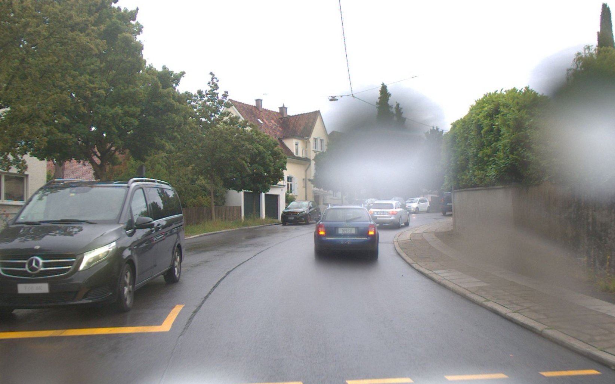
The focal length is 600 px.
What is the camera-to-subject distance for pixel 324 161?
51.7 metres

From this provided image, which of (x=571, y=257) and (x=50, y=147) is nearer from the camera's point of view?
(x=571, y=257)

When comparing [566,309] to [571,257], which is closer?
[566,309]

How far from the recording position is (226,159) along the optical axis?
32.2 m

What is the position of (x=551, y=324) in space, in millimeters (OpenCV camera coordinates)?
(2997, 1555, 7353)

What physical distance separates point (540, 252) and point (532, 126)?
2675 mm

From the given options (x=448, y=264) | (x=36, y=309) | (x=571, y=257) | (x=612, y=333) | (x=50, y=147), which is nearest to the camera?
(x=612, y=333)

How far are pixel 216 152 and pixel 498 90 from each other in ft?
62.1

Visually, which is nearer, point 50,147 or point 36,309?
point 36,309

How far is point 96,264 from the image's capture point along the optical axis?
7804 mm

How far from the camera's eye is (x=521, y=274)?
1183 centimetres

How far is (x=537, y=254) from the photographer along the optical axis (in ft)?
43.3

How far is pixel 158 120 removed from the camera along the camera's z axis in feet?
68.0

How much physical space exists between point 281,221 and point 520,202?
27.4m

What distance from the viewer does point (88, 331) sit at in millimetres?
7271

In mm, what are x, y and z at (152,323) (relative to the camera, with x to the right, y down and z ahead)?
(-1972, 1599, 7712)

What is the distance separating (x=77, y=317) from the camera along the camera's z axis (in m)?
7.88

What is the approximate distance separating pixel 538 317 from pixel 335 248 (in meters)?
7.74

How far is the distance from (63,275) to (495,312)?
5.88 metres

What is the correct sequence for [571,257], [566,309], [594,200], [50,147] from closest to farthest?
[566,309] → [594,200] → [571,257] → [50,147]

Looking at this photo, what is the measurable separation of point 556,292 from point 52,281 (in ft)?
24.3

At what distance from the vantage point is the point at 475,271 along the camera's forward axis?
12527 mm

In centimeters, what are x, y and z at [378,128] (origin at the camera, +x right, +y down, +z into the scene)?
(680, -587, 5796)
